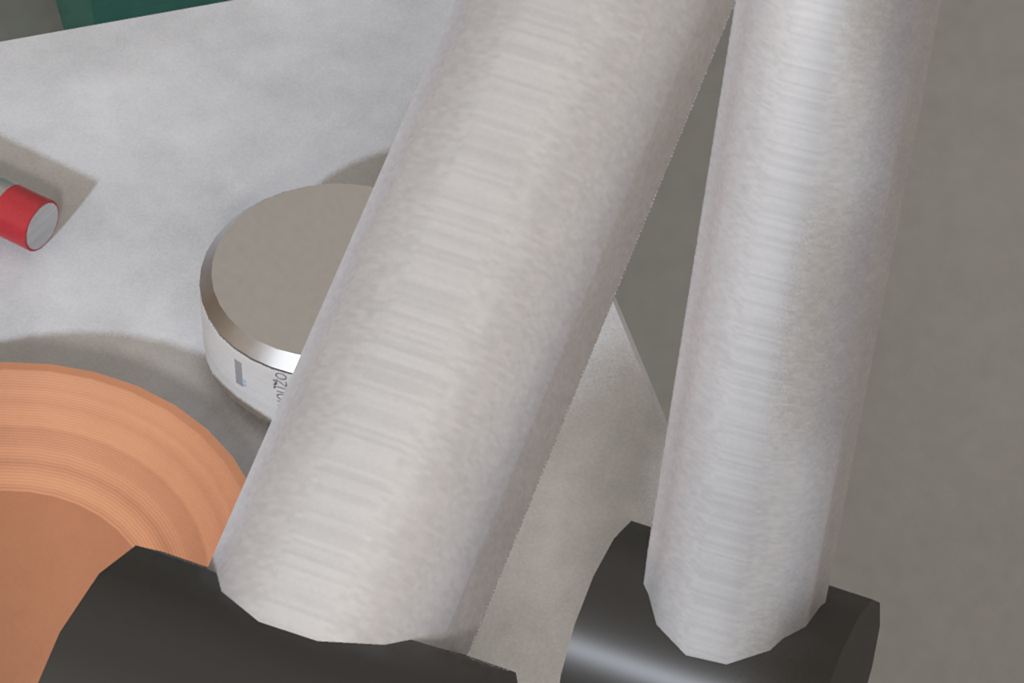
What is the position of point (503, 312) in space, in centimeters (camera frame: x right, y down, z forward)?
(-0.1, -0.5, 62.8)

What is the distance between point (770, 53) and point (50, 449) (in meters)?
0.367

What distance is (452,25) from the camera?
2.158 ft

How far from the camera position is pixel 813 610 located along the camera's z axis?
93.4 cm

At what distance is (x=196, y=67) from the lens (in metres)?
1.273

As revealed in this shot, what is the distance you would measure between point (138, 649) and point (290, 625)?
0.025 meters

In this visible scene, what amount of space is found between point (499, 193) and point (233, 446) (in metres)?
0.529

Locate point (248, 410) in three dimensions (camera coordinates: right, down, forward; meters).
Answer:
(-0.083, 0.022, 1.156)

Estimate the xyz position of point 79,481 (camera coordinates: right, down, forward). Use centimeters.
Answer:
(-13.3, 4.3, 113.2)

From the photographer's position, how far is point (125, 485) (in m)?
1.128

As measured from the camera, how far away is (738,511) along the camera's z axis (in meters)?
0.907

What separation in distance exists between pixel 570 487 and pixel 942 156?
1.423 m

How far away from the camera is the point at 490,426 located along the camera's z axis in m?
0.625

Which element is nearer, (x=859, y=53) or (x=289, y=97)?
(x=859, y=53)

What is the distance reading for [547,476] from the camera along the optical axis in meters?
1.144

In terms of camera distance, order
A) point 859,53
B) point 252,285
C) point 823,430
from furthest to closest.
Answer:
point 252,285 > point 823,430 > point 859,53

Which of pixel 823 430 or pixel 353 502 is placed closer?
pixel 353 502

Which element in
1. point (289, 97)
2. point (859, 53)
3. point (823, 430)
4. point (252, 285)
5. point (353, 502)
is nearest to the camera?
point (353, 502)

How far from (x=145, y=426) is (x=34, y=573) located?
58 millimetres

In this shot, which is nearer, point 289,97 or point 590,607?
point 590,607

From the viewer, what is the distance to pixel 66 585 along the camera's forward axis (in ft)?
3.634

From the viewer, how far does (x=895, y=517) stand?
2.301 metres

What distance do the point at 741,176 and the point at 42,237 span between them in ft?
1.316
